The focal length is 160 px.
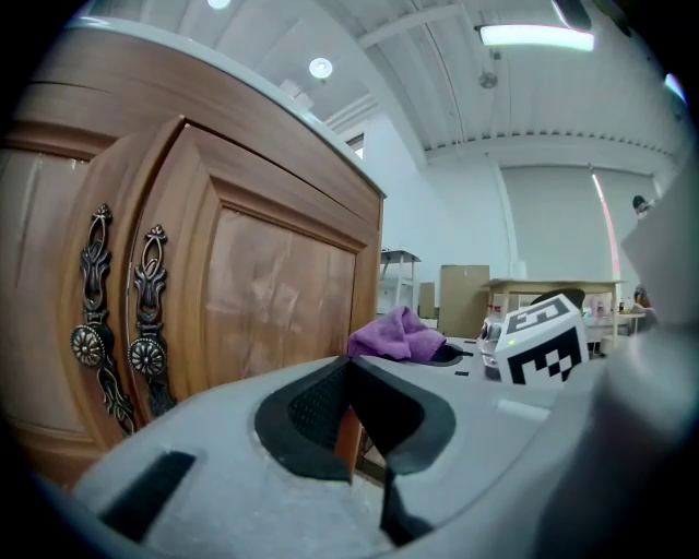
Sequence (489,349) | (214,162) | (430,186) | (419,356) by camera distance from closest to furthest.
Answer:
(214,162) < (489,349) < (419,356) < (430,186)

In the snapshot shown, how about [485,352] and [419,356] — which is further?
[419,356]

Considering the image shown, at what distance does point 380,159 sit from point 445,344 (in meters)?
3.557

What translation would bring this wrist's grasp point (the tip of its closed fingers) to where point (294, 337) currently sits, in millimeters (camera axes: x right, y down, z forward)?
(-62, 8, 44)

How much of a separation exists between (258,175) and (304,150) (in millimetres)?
69

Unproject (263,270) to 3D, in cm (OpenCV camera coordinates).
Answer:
(-7.2, -0.5, 13.0)

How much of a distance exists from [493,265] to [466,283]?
40.0cm

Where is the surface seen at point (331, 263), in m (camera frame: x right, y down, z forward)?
(-0.021, -0.015, 0.196)

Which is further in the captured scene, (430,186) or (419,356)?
(430,186)

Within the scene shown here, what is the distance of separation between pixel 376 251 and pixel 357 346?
152 mm

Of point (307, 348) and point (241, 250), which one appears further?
point (307, 348)

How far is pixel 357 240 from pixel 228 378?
0.212 m

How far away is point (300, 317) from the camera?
16.1 cm

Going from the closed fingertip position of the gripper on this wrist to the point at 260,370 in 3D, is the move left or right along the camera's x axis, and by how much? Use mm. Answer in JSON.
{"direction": "left", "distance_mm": 86}

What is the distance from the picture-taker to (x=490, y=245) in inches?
66.15

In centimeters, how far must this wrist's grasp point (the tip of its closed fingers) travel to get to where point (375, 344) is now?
5.8

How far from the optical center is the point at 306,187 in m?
0.156

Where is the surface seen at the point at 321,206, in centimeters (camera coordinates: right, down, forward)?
(-3.0, -7.6, 17.3)

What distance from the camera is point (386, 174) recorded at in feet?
8.827

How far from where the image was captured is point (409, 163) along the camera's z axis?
2432 mm

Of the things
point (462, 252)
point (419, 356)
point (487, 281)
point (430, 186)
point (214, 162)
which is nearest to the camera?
point (214, 162)

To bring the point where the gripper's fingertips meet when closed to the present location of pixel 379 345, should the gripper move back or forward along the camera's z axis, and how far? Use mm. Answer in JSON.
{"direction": "forward", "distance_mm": 50}

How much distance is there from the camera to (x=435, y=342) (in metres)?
0.162

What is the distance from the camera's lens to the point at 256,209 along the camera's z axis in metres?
0.120

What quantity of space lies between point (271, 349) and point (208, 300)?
7.0 cm

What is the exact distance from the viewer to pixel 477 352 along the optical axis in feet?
0.432

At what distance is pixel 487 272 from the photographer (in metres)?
1.671
